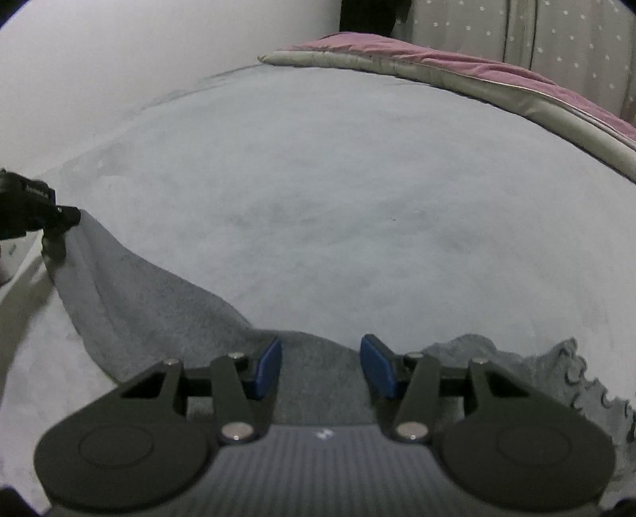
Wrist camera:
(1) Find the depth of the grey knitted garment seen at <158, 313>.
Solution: 15.6 cm
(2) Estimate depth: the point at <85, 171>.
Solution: 38.5 cm
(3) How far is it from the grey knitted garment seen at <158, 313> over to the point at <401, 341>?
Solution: 14.7 cm
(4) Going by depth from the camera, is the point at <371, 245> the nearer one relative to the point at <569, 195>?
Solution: Yes
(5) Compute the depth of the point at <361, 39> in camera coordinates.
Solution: 87.9 cm
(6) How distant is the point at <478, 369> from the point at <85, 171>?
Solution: 61.5 cm
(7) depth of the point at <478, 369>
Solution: 8.1 cm
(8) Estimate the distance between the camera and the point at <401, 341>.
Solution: 16.7 cm
